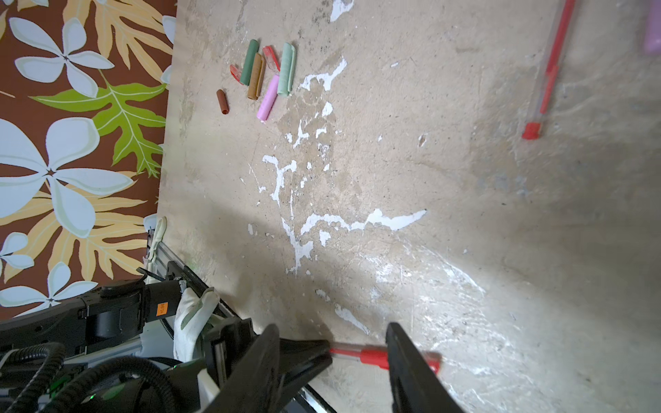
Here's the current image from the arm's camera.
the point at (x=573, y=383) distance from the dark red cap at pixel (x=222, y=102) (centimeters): 48
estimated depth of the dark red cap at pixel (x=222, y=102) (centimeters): 39
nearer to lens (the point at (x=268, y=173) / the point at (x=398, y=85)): point at (x=398, y=85)
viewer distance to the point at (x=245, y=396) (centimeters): 6
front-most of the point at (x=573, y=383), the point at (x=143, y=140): point at (x=573, y=383)
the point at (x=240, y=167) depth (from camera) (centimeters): 36
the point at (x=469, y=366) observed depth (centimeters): 16
